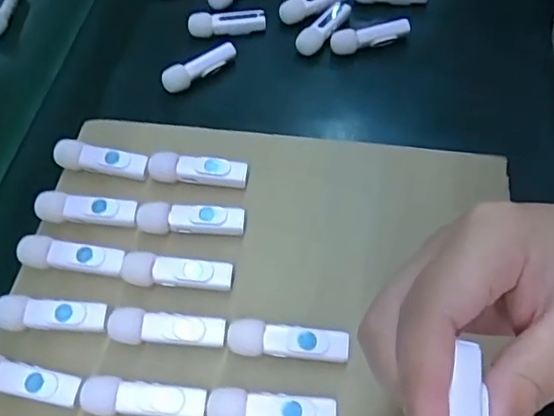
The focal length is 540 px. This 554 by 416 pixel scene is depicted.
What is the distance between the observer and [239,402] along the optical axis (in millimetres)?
276

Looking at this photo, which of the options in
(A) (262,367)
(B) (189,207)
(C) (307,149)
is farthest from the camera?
(C) (307,149)

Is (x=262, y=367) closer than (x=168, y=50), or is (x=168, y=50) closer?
(x=262, y=367)

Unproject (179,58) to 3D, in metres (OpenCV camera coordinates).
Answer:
(-0.084, -0.128, 0.467)

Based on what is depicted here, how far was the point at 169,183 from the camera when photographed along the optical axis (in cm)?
36.0

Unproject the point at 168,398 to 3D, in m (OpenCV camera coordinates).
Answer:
(-0.055, 0.097, 0.279)

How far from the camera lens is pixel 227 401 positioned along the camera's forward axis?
0.277 m

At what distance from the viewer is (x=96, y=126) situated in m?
0.396

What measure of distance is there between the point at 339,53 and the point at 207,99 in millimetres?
117

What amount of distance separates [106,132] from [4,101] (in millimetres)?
126

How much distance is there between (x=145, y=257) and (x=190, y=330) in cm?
5.4

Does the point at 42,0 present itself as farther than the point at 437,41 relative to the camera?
Yes

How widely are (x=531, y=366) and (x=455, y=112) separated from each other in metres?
0.329

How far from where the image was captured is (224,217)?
33.4 centimetres

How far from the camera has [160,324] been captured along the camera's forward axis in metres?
0.298

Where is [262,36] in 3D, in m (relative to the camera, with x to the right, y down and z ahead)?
(-0.013, -0.150, 0.475)

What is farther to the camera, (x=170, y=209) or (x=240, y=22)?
(x=240, y=22)

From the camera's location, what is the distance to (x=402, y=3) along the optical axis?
484mm

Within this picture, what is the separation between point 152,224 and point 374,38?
24.3 centimetres

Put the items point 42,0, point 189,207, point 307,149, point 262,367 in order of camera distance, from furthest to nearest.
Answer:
point 42,0 → point 307,149 → point 189,207 → point 262,367

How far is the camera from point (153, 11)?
1.610 feet

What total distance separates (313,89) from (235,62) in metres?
0.069

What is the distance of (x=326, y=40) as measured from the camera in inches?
18.10
